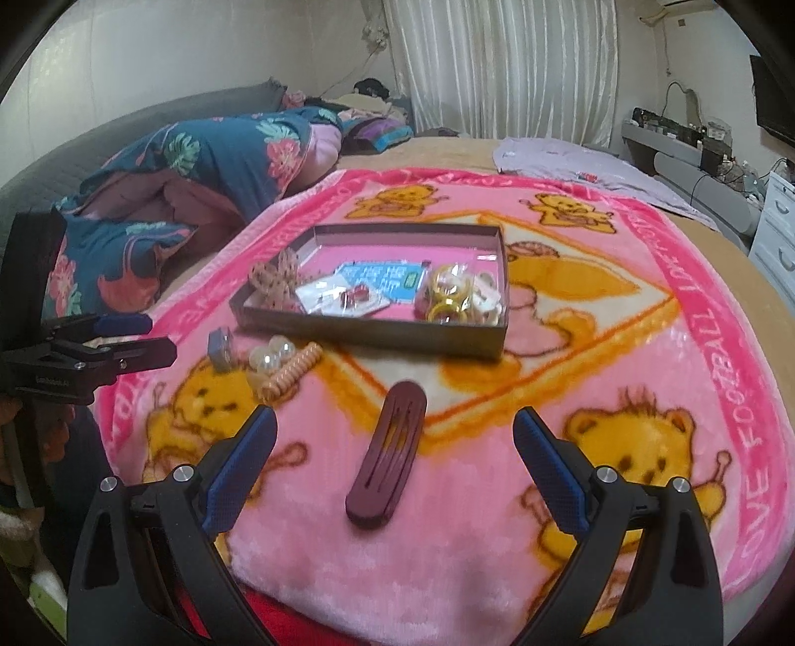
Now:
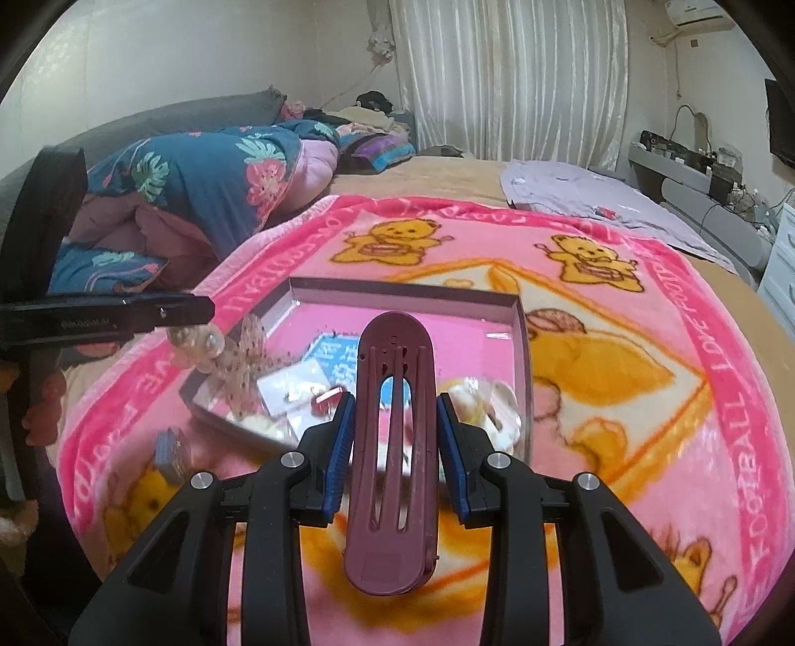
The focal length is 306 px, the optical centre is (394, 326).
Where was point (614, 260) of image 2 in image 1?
[591, 211]
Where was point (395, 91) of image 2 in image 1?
[391, 78]
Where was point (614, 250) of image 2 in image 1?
[592, 204]
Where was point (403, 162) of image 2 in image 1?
[402, 142]
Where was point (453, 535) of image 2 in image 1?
[454, 378]
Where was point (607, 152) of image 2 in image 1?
[600, 130]
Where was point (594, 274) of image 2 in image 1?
[570, 220]
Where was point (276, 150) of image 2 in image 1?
[290, 132]
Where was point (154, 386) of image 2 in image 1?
[196, 317]
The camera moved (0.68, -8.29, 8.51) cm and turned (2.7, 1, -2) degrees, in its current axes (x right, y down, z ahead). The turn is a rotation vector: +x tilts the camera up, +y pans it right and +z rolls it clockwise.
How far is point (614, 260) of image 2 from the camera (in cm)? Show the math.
In image 1: (591, 211)
Lens distortion: too large to triangulate
Depth by eye ≈ 46.2 cm
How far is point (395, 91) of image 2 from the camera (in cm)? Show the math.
In image 1: (391, 78)
Lens distortion: too large to triangulate
Depth by eye ≈ 211.4 cm
